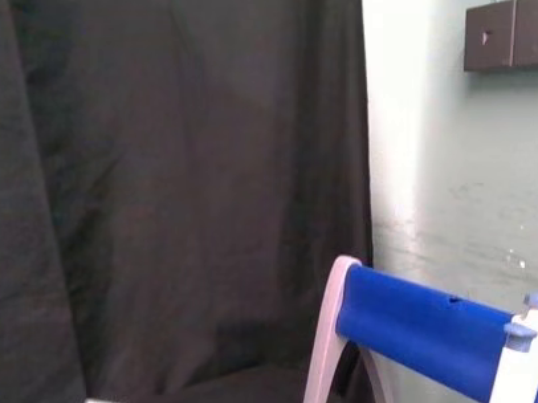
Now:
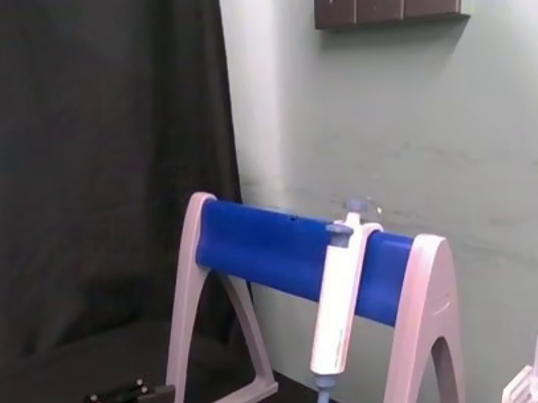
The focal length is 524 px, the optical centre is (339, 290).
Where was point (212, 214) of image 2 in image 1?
[357, 282]
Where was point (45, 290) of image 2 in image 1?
[179, 332]
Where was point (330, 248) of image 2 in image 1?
[506, 351]
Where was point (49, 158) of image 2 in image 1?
[193, 204]
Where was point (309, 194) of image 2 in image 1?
[443, 241]
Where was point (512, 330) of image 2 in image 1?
out of view
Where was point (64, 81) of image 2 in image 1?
[212, 130]
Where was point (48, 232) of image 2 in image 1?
[186, 276]
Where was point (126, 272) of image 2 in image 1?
[255, 316]
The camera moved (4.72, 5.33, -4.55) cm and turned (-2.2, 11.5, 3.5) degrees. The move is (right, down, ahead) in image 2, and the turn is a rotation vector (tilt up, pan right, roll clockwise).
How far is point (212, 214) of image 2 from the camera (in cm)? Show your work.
Match in image 1: (357, 282)
Lens distortion: small
Corrected for the turn = (357, 282) rotated by (2.2, -11.5, -3.5) degrees = (250, 264)
Disparity in y = 264 - 214 = 50 px
Pixels from centre = 264 - 290 = -26 px
Depth = (focal length * move down - pixels from centre * move ahead) / disparity = (524 * 5.33 - (-26) * (-4.55)) / 50 = (2792.92 - 118.3) / 50 = 2674.62 / 50 = 53.5 cm
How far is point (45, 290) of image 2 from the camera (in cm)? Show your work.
Match in image 1: (179, 332)
Lens distortion: small
Corrected for the turn = (179, 332) rotated by (2.2, -11.5, -3.5) degrees = (58, 328)
Disparity in y = 328 - 290 = 38 px
Pixels from centre = 328 - 290 = 38 px
Depth = (focal length * move down - pixels from centre * move ahead) / disparity = (524 * 5.33 - 38 * (-4.55)) / 38 = (2792.92 - (-172.9)) / 38 = 2965.82 / 38 = 78.0 cm
